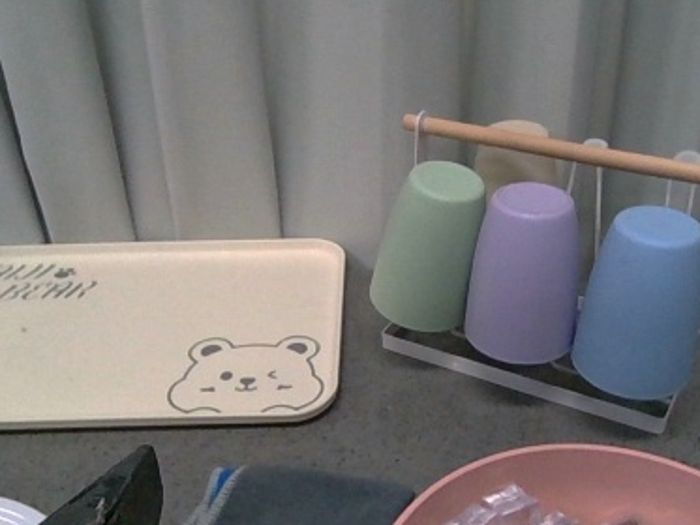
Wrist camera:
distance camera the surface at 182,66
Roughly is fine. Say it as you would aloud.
sixty-five centimetres
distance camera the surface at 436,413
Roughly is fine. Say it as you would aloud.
fifty-four centimetres
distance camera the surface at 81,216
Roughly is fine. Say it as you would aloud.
seventy-five centimetres
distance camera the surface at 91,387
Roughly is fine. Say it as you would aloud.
fifty-eight centimetres
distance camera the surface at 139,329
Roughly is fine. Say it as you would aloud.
sixty-five centimetres
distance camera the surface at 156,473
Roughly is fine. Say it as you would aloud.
ten centimetres
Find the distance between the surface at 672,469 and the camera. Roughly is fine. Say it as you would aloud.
thirty-five centimetres
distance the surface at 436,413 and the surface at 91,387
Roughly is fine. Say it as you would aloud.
twenty-seven centimetres
